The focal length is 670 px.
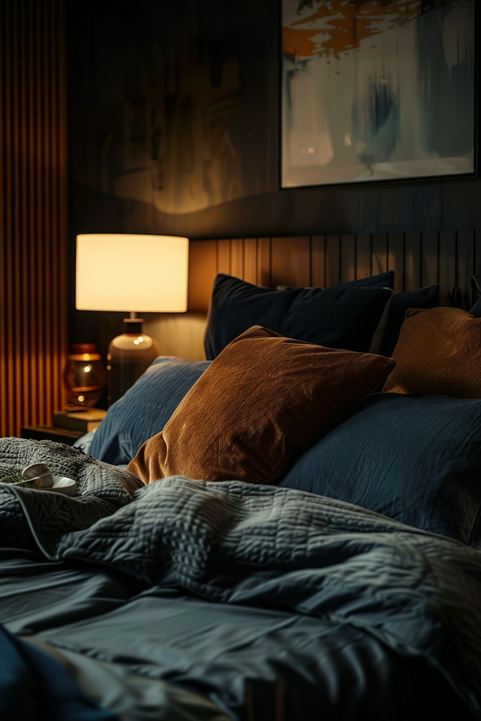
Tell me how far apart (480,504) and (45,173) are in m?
2.74

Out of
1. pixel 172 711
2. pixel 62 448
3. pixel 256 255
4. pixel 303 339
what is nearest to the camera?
pixel 172 711

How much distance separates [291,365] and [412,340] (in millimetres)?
415

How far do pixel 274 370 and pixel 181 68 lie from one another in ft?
6.24

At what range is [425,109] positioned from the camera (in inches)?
91.0

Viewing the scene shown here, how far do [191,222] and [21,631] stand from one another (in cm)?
232

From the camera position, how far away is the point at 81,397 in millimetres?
3051

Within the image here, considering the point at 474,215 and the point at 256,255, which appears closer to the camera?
the point at 474,215

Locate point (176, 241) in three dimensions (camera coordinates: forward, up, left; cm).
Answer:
(270, 48, 26)

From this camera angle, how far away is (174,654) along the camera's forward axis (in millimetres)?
773

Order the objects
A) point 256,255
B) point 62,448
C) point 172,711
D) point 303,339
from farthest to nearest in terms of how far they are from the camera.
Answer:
point 256,255, point 303,339, point 62,448, point 172,711

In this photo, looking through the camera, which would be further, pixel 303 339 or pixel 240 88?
pixel 240 88

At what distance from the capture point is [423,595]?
85 cm

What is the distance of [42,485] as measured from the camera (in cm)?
130

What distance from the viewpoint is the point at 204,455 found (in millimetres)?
1519

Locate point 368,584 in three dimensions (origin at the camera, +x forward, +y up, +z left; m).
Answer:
(0.87, -0.29, -0.17)

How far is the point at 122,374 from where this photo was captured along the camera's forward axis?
107 inches

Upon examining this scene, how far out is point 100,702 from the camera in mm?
678

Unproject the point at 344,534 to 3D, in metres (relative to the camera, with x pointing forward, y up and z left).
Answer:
(1.01, -0.26, -0.16)

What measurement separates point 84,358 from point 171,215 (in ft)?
2.50

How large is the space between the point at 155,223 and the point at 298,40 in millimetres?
996

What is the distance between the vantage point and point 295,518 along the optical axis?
105 cm

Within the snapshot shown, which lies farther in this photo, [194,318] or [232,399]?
[194,318]
